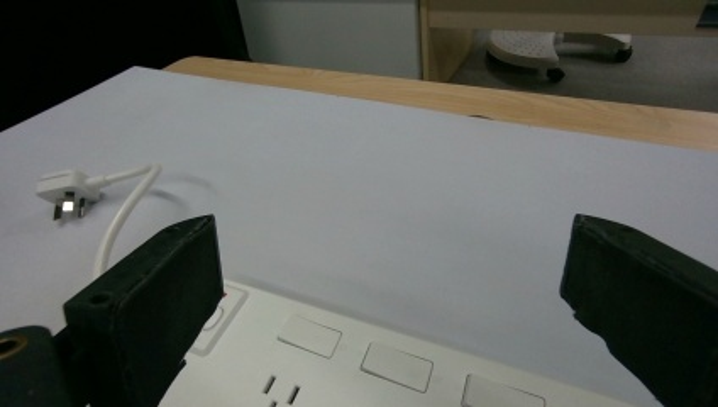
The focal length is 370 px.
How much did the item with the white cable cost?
Can't tell from the photo
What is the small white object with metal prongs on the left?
It is a three-pin electrical plug.
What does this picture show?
A white power strip with its cable and plug lies on a pale-covered table, seen between the two dark jaws of a gripper.
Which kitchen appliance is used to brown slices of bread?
A toaster
The plug at x=65, y=187 is how far from the camera? (Unit: centimeters) Roughly is fine.
That's 30 centimeters.
